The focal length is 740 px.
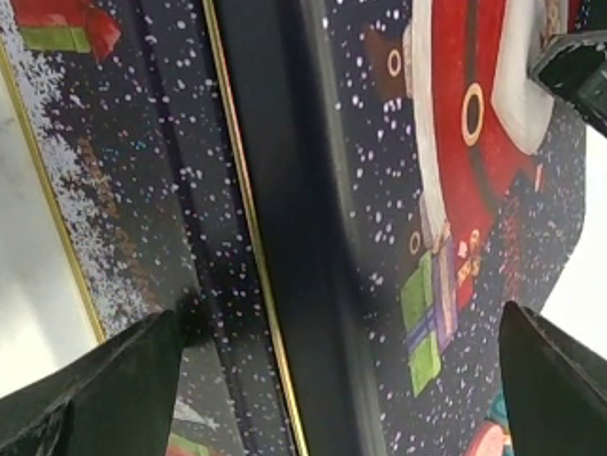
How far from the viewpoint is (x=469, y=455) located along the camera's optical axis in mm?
367

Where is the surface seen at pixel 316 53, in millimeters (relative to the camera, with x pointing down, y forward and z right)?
(-25, 106, 2)

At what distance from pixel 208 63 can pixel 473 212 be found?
8.0 centimetres

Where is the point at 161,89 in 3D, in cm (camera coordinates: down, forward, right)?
(-2.2, 11.9, -2.2)

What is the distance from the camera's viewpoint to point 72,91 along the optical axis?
133 millimetres

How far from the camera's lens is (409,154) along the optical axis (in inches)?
5.28

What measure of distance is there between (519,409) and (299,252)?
0.050m

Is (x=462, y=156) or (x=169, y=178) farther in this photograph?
(x=462, y=156)

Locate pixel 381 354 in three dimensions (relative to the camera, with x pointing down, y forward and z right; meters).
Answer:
(0.023, 0.136, 0.014)

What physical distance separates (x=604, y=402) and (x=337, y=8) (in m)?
0.065

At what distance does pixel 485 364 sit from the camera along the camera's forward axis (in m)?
0.191

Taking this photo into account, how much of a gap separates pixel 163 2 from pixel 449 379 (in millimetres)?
105

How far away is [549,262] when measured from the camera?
23.3 cm

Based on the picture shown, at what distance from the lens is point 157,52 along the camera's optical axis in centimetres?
11.5

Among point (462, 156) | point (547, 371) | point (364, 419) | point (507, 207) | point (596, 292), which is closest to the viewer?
point (547, 371)

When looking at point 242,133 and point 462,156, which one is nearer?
point 242,133

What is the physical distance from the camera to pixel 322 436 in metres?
0.141

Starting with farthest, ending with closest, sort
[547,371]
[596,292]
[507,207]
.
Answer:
[596,292] → [507,207] → [547,371]

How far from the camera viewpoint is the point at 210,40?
0.109 m

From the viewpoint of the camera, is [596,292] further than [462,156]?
Yes

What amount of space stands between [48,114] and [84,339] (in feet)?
0.186

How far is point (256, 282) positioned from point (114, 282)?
0.138ft

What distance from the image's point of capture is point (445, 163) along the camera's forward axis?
14.9 cm
